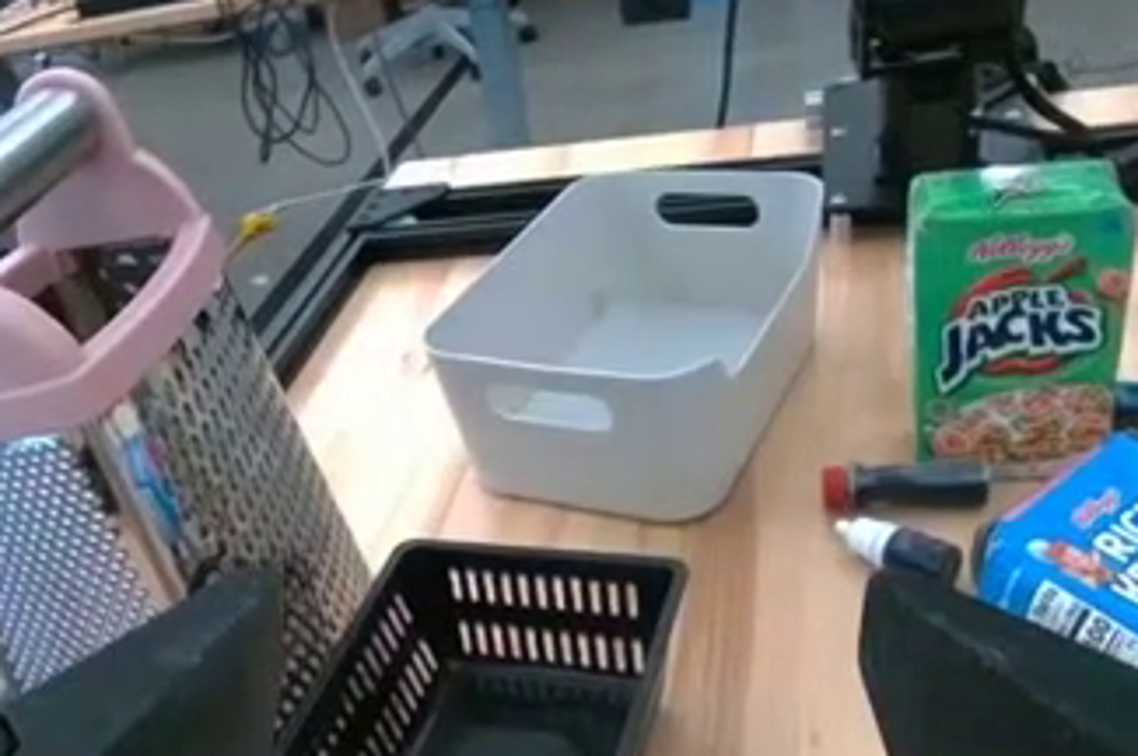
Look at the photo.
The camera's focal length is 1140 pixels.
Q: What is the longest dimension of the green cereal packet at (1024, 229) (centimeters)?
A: 12.0 cm.
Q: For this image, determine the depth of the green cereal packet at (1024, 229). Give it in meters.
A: 0.415 m.
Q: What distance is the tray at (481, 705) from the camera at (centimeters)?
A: 42.9 cm.
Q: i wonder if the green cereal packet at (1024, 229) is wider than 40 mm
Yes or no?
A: Yes.
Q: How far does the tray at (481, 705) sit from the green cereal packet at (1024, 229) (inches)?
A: 10.6 in.
